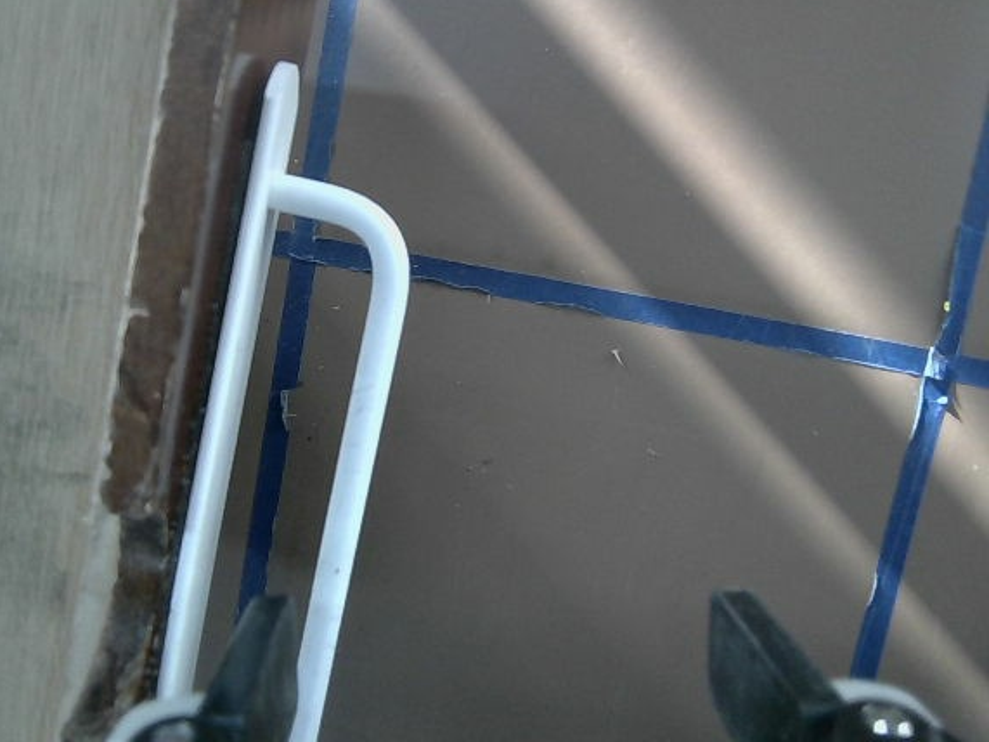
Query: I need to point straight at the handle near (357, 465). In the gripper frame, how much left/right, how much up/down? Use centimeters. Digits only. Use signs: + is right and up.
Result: [-2.9, 2.9]
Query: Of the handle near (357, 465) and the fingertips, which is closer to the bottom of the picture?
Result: the fingertips
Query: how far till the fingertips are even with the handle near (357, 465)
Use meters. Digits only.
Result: 0.008
